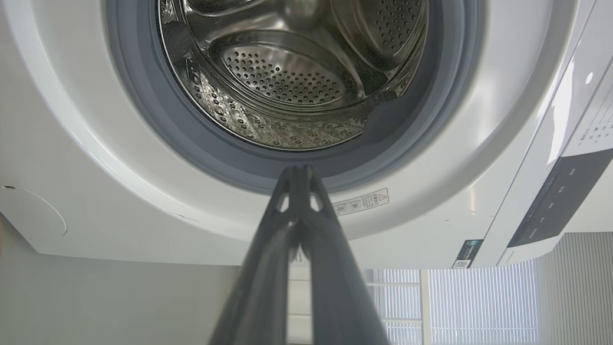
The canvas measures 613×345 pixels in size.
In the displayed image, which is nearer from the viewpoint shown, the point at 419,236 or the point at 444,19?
the point at 444,19

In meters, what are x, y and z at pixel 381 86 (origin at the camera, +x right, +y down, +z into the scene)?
(0.177, -0.204, 0.681)

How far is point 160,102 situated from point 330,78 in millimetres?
464

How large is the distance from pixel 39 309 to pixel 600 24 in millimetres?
883

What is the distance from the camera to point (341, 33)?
61.7cm

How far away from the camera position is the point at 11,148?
1.117 feet

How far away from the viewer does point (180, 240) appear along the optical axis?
42.7 centimetres

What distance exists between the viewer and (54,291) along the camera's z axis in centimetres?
55.5

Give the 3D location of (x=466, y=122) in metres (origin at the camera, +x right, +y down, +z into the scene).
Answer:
(0.169, -0.053, 0.305)

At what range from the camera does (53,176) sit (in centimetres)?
36.4

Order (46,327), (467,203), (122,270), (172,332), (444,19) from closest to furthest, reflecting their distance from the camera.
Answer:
(444,19), (467,203), (46,327), (122,270), (172,332)

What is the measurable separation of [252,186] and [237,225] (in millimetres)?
75

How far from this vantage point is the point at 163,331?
3.046 feet

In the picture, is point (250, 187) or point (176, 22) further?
point (176, 22)

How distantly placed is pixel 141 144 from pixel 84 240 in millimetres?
225

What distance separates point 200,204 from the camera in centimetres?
40.5

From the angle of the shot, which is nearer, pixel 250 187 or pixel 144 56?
pixel 144 56

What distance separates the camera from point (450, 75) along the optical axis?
0.28 metres

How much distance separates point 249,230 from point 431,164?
25.9 cm

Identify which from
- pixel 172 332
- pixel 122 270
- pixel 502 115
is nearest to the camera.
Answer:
pixel 502 115

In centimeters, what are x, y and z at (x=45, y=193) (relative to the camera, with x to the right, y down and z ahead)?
(-36.0, 3.0, 38.8)

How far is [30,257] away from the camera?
50.6 centimetres

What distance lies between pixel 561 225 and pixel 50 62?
65.1cm
